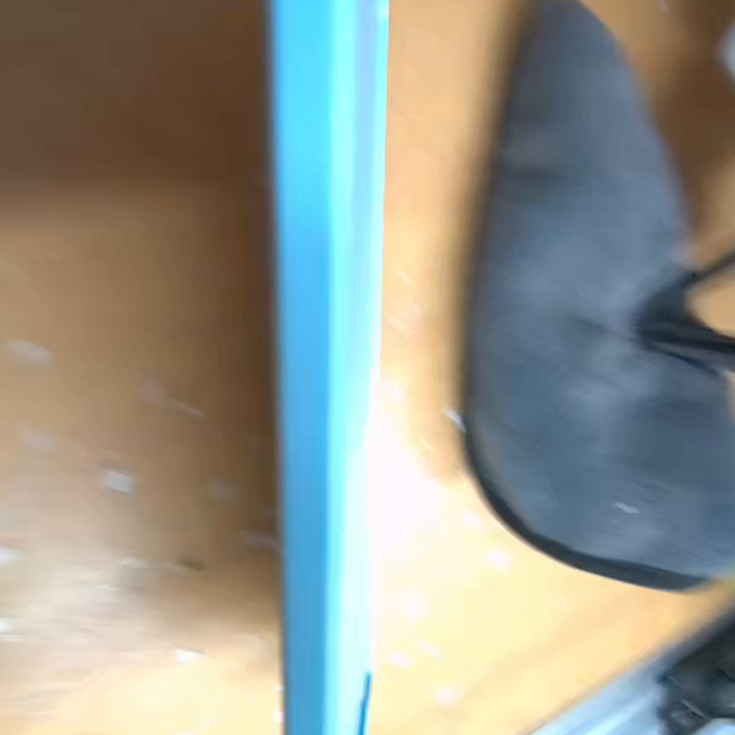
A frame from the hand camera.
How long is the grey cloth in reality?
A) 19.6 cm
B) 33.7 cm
A
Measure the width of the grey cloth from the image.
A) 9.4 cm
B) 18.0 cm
A
